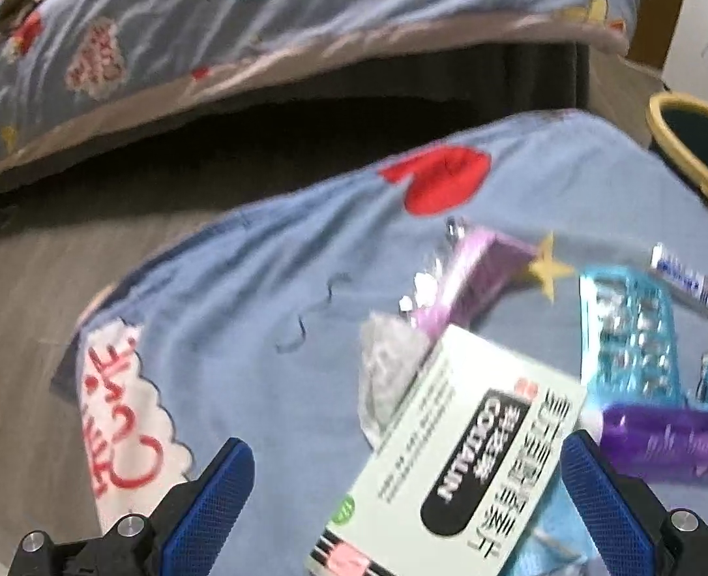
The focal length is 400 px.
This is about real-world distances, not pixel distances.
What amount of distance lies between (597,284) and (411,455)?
16.3cm

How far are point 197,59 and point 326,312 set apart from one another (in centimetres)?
50.6

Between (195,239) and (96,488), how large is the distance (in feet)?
0.583

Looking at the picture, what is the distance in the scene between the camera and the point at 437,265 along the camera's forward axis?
0.217 meters

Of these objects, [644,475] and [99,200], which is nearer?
[644,475]

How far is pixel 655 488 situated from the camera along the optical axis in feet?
0.478

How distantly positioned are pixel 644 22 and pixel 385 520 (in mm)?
1624

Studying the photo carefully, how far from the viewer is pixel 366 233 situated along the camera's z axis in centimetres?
26.0

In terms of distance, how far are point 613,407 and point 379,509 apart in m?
0.122

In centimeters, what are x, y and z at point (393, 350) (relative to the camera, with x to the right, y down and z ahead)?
(1.8, 2.8, 18.0)

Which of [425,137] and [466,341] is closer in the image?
[466,341]

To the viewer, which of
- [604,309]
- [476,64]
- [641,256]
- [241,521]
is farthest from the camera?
[476,64]

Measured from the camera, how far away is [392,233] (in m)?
0.262

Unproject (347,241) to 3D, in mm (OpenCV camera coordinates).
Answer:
(-5, -30, 258)

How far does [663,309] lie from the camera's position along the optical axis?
199 millimetres

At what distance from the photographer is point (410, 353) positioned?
177 mm

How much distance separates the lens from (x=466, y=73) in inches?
19.29

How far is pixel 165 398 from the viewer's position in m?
0.204

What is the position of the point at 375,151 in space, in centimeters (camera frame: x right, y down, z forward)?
(3.5, -25.1, 71.0)

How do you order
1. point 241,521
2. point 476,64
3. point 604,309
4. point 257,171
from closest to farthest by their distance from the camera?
point 241,521 < point 604,309 < point 476,64 < point 257,171

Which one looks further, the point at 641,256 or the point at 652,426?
the point at 641,256

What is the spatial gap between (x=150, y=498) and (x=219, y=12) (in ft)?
1.937

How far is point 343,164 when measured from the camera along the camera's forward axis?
0.698 meters
